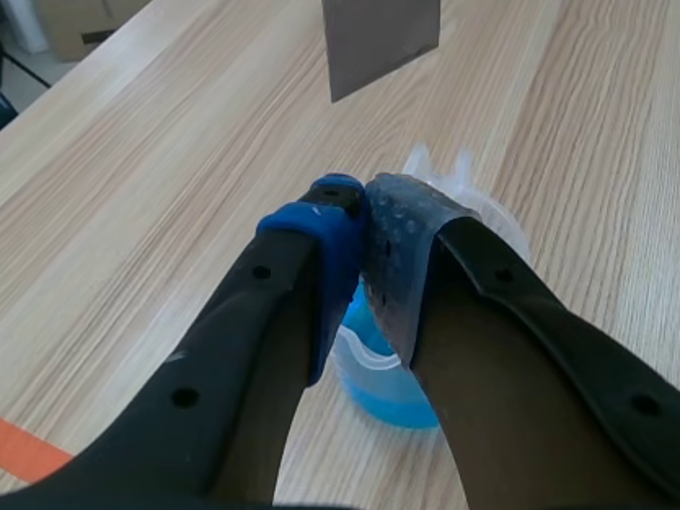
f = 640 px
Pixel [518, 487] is 7.7 inches above the table.
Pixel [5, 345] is 0.0 inches above the table.
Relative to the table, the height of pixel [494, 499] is 7.4 inches.
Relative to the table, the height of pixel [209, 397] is 8.7 inches.
